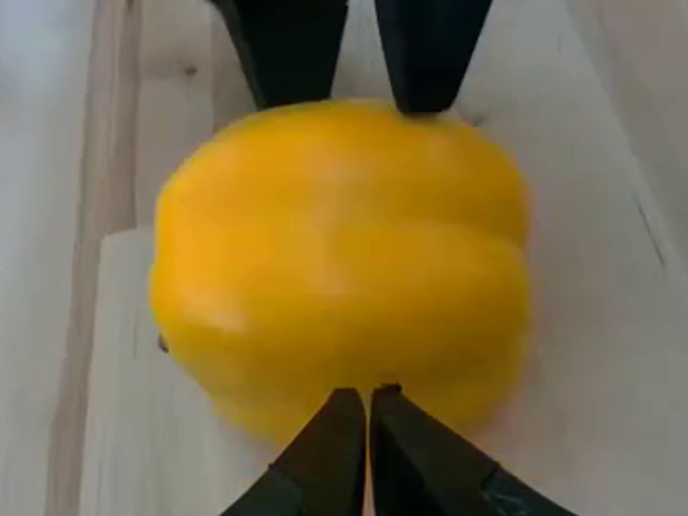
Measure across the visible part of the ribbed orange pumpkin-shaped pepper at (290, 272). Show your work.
Actual size: about 7.3 cm
Edges: (152, 272), (525, 272)
Size in the image = 525 - 152 = 373 px
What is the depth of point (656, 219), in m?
0.17
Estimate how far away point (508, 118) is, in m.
0.20
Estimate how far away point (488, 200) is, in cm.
11.5
